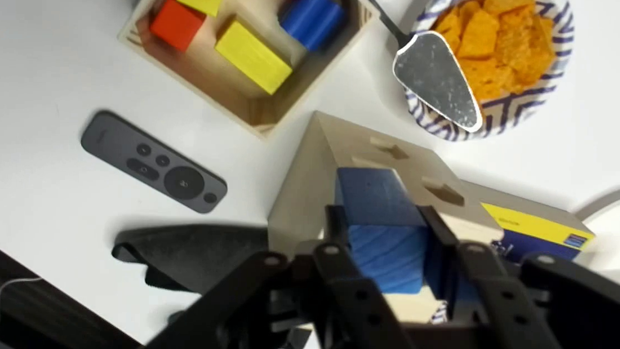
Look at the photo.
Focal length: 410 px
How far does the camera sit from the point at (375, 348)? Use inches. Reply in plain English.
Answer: Along the camera's viewing axis, the point at (375, 348) is 3.0 inches out.
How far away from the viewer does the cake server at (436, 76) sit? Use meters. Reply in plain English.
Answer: The cake server at (436, 76) has a depth from the camera of 0.351 meters.
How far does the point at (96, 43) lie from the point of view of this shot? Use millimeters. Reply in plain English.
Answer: From the viewpoint of this photo, the point at (96, 43) is 336 millimeters away.
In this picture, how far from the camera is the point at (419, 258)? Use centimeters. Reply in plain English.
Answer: The point at (419, 258) sits 15.5 centimeters from the camera.
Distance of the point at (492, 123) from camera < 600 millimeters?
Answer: yes
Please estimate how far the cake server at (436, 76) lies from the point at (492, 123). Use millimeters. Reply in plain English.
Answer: The vector from the cake server at (436, 76) to the point at (492, 123) has a length of 87 millimeters.
